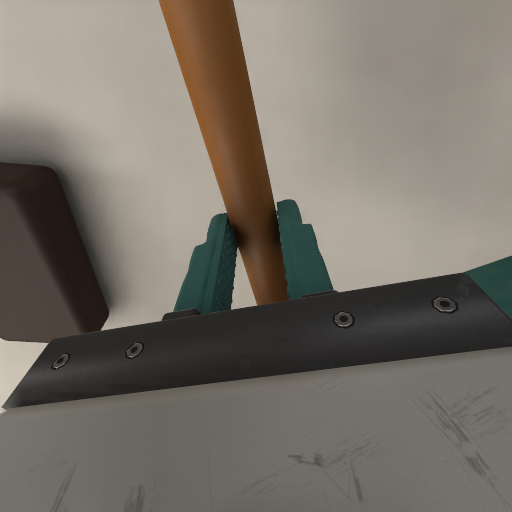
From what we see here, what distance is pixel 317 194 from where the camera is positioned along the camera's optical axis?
27.7 centimetres

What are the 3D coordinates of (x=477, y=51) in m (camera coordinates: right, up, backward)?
(0.171, 0.158, -0.205)

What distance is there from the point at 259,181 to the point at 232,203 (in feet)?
0.055

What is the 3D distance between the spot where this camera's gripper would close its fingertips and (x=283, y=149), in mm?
130

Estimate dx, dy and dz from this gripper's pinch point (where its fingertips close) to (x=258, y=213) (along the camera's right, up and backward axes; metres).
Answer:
(0.001, 0.001, 0.022)

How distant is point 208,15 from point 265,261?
0.337 ft

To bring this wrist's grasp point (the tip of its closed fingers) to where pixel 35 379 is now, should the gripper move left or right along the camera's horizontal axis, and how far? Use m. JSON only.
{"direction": "left", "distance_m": 0.054}

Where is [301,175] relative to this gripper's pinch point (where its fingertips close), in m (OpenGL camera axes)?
(0.045, 0.061, -0.113)

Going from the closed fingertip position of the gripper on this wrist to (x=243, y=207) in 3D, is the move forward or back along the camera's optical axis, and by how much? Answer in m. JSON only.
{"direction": "back", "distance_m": 0.024}

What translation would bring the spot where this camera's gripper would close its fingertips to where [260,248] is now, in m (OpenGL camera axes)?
(0.002, -0.015, 0.011)

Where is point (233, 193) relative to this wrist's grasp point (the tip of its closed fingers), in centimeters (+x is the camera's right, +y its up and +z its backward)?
(-1.1, 1.0, 2.8)

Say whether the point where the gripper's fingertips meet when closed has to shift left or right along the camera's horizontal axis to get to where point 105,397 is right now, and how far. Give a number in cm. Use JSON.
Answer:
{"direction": "left", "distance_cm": 3.2}

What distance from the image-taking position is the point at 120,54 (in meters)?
0.209

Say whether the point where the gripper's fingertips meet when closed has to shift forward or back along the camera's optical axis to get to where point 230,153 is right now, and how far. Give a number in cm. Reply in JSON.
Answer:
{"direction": "back", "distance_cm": 3.9}

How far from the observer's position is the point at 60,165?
26.2cm

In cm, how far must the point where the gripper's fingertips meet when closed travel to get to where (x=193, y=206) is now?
15.5

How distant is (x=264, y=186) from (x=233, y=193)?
0.049ft

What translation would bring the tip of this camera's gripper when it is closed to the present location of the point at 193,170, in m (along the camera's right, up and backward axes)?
(-0.062, 0.065, -0.112)

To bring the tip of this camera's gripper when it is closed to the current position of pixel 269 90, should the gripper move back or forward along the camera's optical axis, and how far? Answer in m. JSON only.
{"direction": "forward", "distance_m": 0.071}

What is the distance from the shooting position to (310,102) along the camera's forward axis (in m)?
0.227
